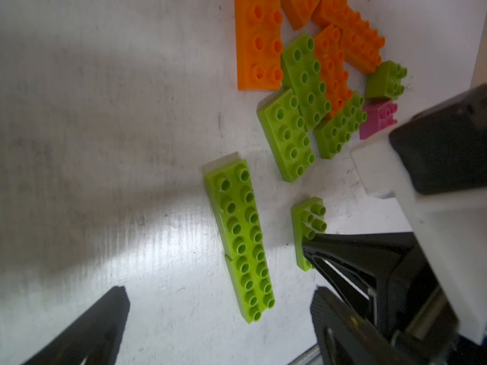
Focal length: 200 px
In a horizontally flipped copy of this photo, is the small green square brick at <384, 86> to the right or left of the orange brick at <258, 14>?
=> left
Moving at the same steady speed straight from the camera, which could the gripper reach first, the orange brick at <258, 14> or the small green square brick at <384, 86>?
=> the orange brick
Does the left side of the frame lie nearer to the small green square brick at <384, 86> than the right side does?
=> no
